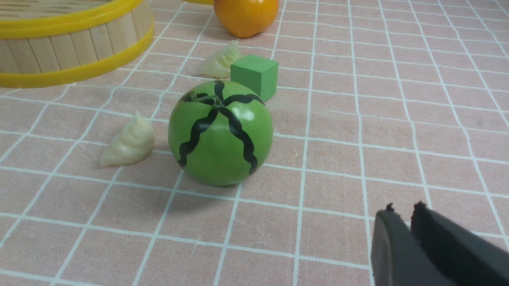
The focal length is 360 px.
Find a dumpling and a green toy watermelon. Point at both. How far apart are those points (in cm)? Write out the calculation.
Dumpling: at (129, 148), depth ~ 28.4 cm
Green toy watermelon: at (220, 127), depth ~ 22.7 cm
Gap across the image ~ 7.8 cm
Depth gap = 28.4 - 22.7 = 5.7 cm
Total distance = sqrt(gap across the image**2 + depth gap**2) = sqrt(7.8**2 + 5.7**2) = 9.7 cm
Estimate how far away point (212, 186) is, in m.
0.277
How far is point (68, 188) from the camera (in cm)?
27.1
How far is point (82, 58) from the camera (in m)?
0.364
